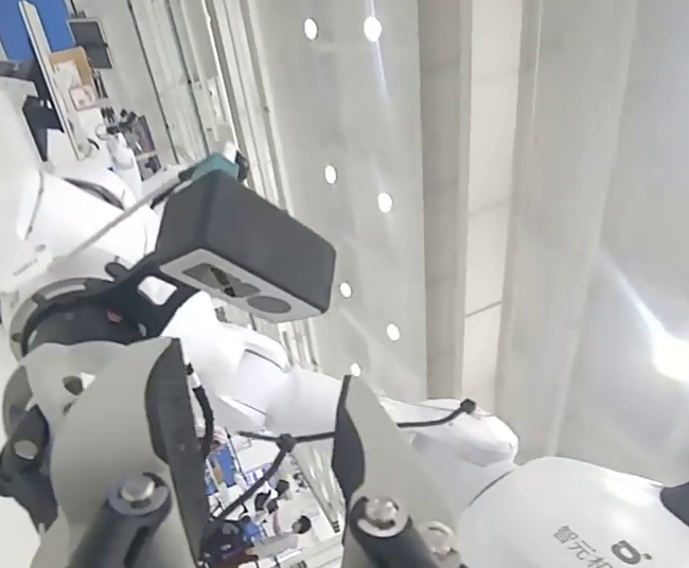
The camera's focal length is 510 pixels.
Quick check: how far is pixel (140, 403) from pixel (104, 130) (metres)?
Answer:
2.52
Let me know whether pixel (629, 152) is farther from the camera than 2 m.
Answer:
Yes.
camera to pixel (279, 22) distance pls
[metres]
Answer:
6.36
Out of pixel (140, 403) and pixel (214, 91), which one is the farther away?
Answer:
pixel (214, 91)
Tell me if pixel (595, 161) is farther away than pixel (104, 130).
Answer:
Yes.
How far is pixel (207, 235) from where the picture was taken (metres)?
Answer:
0.17
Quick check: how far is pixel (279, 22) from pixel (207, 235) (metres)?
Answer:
6.90
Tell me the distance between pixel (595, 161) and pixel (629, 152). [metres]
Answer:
0.27
